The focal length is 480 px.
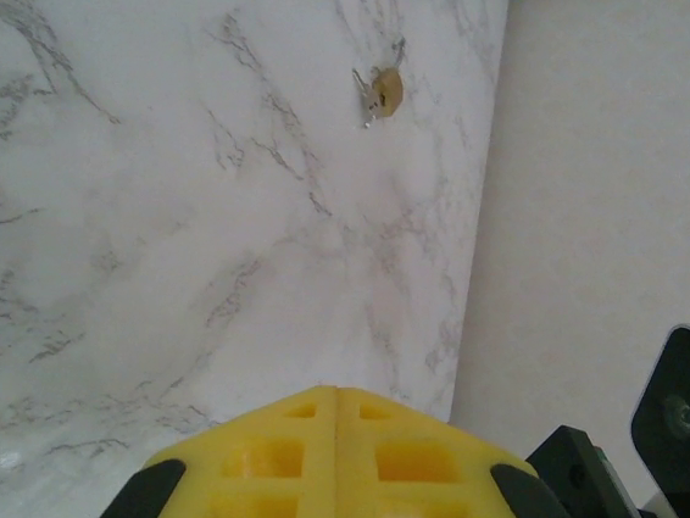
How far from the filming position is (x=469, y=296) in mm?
727

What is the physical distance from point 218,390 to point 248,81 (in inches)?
5.24

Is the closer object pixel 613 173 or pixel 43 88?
pixel 43 88

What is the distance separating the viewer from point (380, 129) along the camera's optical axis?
0.334 meters

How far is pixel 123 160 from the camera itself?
0.150m

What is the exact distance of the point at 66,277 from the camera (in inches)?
5.37

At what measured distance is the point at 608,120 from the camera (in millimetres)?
679

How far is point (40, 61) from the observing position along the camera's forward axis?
0.123 m

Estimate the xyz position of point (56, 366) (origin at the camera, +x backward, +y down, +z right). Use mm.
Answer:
(-137, 32, -85)

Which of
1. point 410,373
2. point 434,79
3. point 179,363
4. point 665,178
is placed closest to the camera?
point 179,363

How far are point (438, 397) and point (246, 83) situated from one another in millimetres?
487

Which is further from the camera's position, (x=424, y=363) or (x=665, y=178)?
(x=665, y=178)

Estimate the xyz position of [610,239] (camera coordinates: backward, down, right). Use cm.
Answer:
(-66.2, -2.7, 36.5)

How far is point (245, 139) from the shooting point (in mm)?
203

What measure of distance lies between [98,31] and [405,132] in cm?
27.0

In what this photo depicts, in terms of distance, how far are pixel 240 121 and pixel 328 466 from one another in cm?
16.5

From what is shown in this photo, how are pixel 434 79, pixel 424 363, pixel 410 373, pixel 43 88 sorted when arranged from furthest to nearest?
pixel 424 363 → pixel 410 373 → pixel 434 79 → pixel 43 88

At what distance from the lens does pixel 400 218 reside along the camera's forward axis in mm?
389

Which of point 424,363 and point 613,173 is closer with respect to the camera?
point 424,363

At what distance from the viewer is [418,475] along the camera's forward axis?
0.074 meters

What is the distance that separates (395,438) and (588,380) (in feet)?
2.234

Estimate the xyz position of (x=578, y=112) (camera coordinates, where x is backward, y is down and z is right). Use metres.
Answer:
(-0.696, -0.211, 0.337)

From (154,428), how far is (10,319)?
0.071 m
